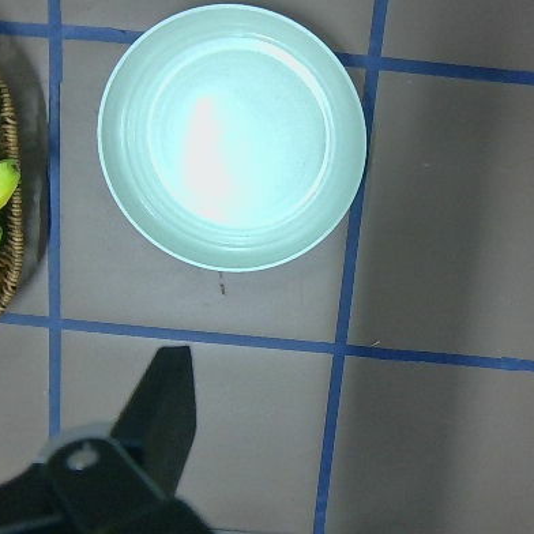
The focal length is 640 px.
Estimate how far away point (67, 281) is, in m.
0.51
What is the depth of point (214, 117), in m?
0.47
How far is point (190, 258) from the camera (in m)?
0.49
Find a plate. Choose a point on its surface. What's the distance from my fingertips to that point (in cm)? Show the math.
Where the fingertips would meet: pixel (383, 359), depth ≈ 15.9 cm
Plate: pixel (232, 131), depth ≈ 47.8 cm
Ahead = object depth − fingertip depth = 47.8 − 15.9 = 31.9 cm
Right of the fingertips ≈ -9.1 cm
Down from the fingertips ≈ -9.4 cm
Total distance = √(ahead² + right² + down²) = √(31.9² + (-9.1)² + (-9.4)²) = 34.5 cm
